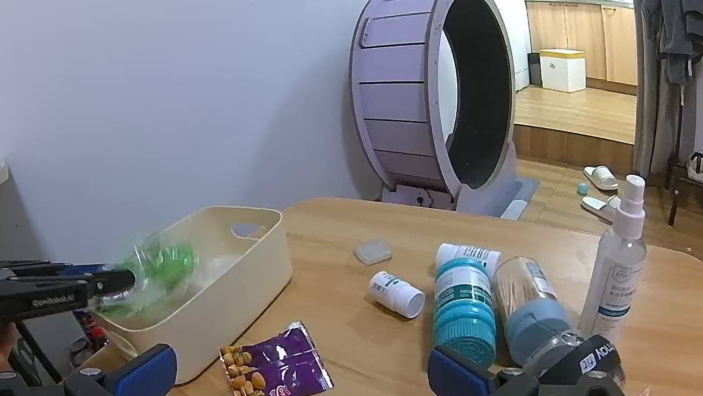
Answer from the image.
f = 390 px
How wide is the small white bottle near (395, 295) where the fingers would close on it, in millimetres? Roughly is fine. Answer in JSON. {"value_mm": 27}
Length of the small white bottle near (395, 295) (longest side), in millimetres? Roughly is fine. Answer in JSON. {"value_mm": 53}
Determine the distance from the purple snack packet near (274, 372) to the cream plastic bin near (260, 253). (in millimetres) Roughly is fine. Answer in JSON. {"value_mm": 115}
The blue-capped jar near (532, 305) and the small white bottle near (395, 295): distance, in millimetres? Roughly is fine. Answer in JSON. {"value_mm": 118}
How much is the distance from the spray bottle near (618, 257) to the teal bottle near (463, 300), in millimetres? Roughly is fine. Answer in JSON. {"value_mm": 117}
